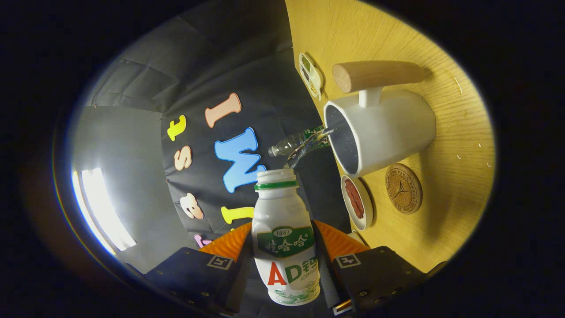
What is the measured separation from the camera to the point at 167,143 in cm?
89.1

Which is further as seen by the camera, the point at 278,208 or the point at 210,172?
the point at 210,172

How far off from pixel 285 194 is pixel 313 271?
89mm

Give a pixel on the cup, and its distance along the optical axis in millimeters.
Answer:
(379, 128), 82 millimeters

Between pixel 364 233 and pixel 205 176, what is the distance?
907 mm

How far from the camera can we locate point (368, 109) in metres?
0.08

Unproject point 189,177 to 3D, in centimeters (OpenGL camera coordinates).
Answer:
(-68.7, -10.2, -84.0)

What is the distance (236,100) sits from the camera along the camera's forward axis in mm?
764

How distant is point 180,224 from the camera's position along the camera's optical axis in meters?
0.94

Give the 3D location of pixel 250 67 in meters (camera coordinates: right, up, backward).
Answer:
(-0.238, 0.725, -0.714)

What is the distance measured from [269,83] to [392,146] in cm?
85.6

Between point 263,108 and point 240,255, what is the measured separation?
2.609 feet

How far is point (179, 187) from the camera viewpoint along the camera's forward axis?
86.4 centimetres

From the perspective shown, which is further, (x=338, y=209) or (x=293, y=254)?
(x=338, y=209)

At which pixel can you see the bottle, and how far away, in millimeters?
[285,240], 93 millimeters

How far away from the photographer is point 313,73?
339mm

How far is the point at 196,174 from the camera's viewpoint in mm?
824

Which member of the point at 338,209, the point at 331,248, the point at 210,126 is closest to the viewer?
the point at 331,248

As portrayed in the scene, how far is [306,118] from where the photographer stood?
2.295ft
